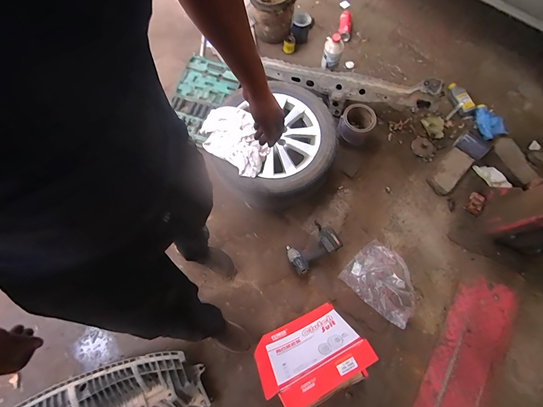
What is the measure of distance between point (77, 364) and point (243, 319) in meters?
0.659

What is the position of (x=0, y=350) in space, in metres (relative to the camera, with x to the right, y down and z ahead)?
(-0.411, 0.224, 0.439)

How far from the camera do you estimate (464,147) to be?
1.456m

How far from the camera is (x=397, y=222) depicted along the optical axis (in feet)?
4.566

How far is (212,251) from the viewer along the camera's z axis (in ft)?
4.248

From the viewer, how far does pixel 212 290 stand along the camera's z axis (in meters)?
1.260

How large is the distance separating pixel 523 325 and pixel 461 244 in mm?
368

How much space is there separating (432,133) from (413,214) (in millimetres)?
524

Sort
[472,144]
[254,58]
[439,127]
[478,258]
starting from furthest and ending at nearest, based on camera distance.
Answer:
[439,127]
[472,144]
[478,258]
[254,58]

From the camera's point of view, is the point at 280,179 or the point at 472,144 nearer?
the point at 280,179

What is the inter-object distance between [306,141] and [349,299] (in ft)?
2.425

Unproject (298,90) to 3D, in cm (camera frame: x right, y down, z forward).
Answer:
(13.8, -58.2, 149.5)

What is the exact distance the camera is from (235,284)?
4.210ft

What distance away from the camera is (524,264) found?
1207mm

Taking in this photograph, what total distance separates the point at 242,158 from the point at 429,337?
107.5cm

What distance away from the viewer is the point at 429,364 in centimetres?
113.8

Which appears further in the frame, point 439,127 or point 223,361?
point 439,127

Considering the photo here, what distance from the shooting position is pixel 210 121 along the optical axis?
136.0 cm

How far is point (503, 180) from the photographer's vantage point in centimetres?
137.3

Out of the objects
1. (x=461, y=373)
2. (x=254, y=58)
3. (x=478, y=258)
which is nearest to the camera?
(x=254, y=58)

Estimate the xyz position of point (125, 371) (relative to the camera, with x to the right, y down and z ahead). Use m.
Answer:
(-0.550, 0.634, 1.090)

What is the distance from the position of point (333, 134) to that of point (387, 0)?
1.456 m

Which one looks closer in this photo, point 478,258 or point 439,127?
point 478,258
